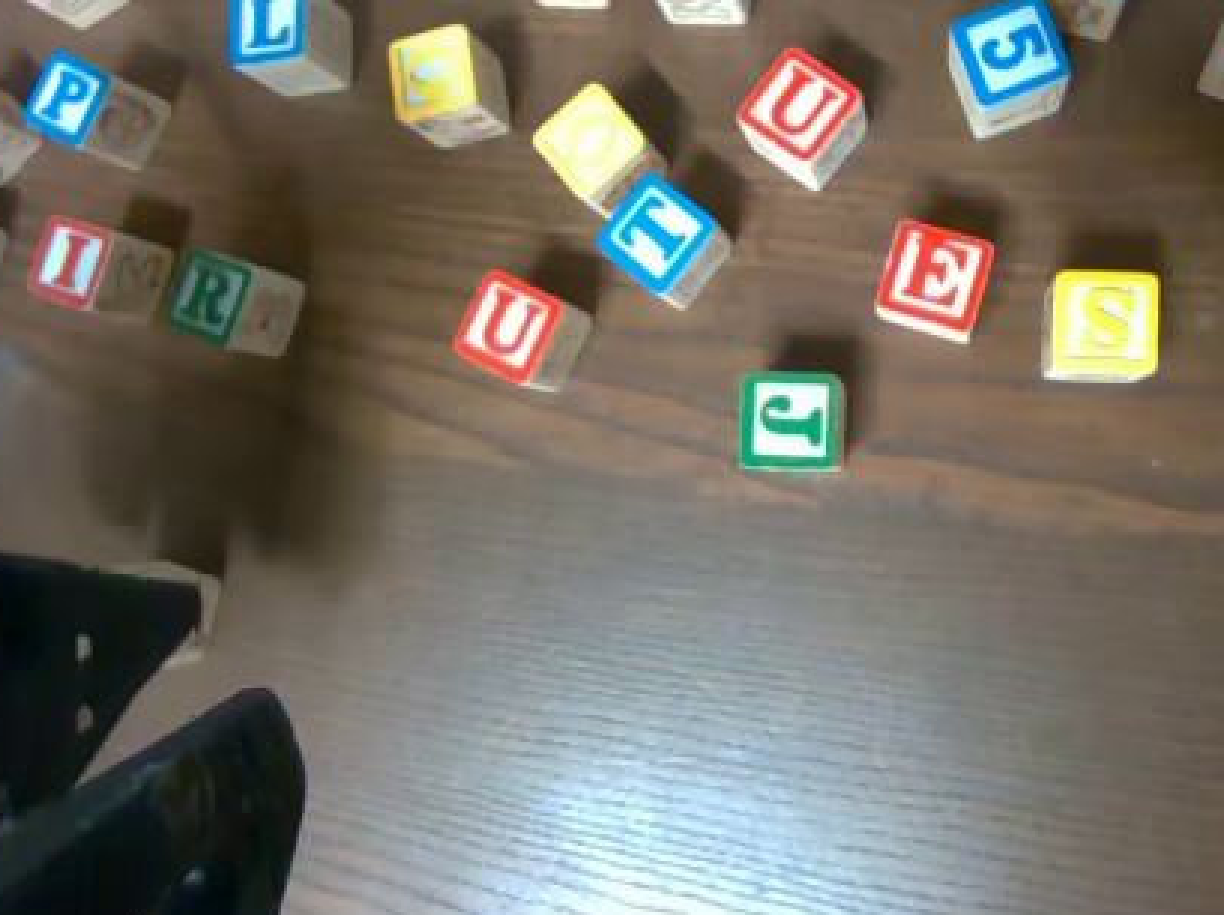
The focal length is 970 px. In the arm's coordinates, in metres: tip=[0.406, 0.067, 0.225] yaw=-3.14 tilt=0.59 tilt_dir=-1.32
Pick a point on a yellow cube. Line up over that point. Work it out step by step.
Yellow cube: pixel (1105, 303)
Going straight down, the gripper lands at: (878, 594)
Offset right in the image ~ 0.070 m
Offset up in the image ~ 0.088 m
Image right, in the arm's axes = (cos(yaw), sin(yaw)) = (cos(-3.14), sin(-3.14)) = (-1.000, -0.002)
Image up, in the arm's axes = (-sin(yaw), cos(yaw)) = (0.002, -1.000)
Move = offset right * image right + offset up * image up = 0.070 * (-1.000, -0.002) + 0.088 * (0.002, -1.000) = (-0.070, -0.088) m
New position = tip + move = (0.406, 0.067) + (-0.070, -0.088) = (0.336, -0.021) m
Distance to move = sqrt((-0.070)**2 + (-0.088)**2) = 0.112 m
Already lined up (within 0.02 m)? 0.112 >= 0.02, so no
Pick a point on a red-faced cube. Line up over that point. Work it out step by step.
Red-faced cube: pixel (938, 258)
Going straight down, the gripper lands at: (878, 594)
Offset right in the image ~ 0.021 m
Offset up in the image ~ 0.104 m
Image right, in the arm's axes = (cos(yaw), sin(yaw)) = (cos(-3.14), sin(-3.14)) = (-1.000, -0.002)
Image up, in the arm's axes = (-sin(yaw), cos(yaw)) = (0.002, -1.000)
Move = offset right * image right + offset up * image up = 0.021 * (-1.000, -0.002) + 0.104 * (0.002, -1.000) = (-0.021, -0.104) m
New position = tip + move = (0.406, 0.067) + (-0.021, -0.104) = (0.385, -0.037) m
Distance to move = sqrt((-0.021)**2 + (-0.104)**2) = 0.106 m
Already lined up (within 0.02 m)? 0.106 >= 0.02, so no
